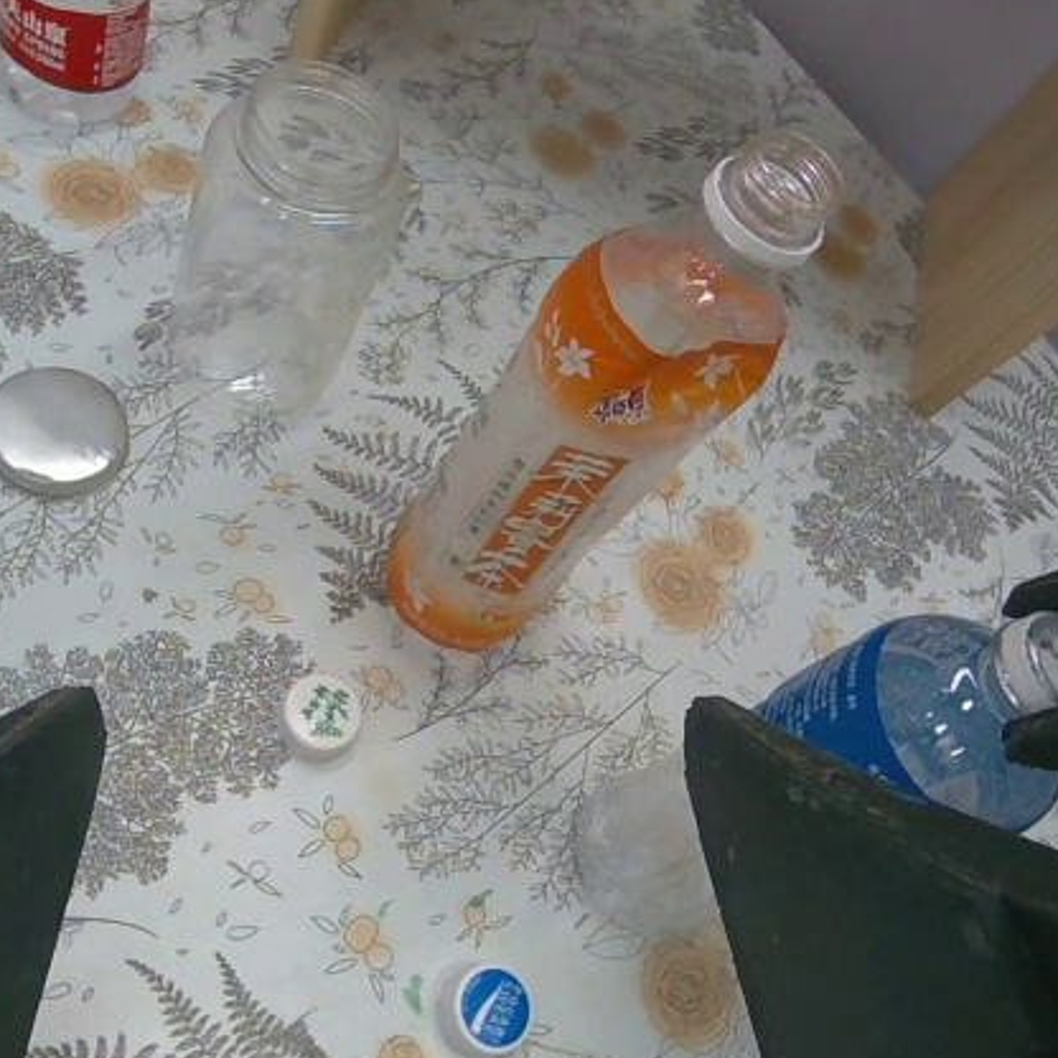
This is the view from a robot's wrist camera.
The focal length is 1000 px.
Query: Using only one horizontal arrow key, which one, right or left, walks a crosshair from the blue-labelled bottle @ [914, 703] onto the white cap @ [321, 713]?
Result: left
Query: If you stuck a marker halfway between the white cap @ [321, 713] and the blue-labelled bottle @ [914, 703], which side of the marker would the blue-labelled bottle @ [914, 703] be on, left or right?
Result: right
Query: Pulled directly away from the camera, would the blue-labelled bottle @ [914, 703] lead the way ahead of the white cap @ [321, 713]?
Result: no
